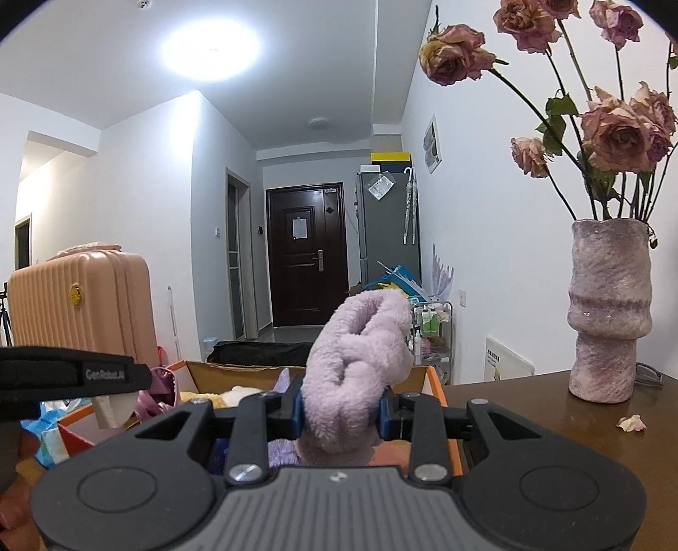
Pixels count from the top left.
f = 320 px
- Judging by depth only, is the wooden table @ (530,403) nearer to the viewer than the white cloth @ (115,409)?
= No.
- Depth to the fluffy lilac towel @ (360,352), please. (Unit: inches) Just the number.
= 4.9
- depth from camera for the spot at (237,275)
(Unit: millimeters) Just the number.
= 3649
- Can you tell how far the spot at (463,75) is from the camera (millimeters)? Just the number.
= 212
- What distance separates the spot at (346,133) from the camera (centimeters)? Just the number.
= 376.7
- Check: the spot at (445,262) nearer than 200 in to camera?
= Yes.
